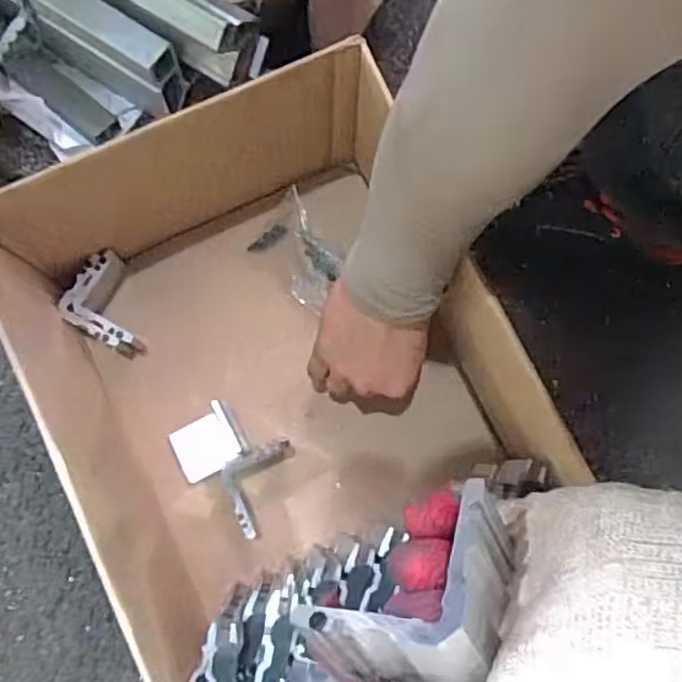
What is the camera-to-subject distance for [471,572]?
0.232m

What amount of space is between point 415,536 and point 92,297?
45.0cm

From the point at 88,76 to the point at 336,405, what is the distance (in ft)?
1.289

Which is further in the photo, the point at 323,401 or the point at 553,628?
the point at 323,401

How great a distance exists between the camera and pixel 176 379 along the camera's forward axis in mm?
609

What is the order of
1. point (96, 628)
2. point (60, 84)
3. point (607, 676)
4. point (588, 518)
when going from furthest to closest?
point (60, 84) > point (96, 628) > point (588, 518) > point (607, 676)

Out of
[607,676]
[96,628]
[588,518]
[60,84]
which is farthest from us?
[60,84]

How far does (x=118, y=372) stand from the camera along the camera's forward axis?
1.986ft

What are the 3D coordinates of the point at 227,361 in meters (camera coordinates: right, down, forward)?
(-0.102, 0.018, 0.617)

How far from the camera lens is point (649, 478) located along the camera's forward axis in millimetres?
607

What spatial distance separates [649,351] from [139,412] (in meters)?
0.470

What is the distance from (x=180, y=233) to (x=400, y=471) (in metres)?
0.290

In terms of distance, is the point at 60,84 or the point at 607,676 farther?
the point at 60,84

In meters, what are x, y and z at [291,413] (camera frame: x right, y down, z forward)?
(-0.043, 0.064, 0.598)

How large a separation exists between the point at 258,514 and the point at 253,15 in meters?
0.420

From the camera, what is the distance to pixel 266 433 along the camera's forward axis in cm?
59.7

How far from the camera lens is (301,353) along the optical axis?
23.89 inches

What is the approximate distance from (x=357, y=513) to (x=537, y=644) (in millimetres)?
388

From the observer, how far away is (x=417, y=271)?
41.4cm

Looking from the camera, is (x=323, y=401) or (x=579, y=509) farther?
(x=323, y=401)

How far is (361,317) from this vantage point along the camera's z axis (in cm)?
48.7

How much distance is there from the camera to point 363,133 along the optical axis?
24.70 inches

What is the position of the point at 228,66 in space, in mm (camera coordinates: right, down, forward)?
(-97, -237, 595)
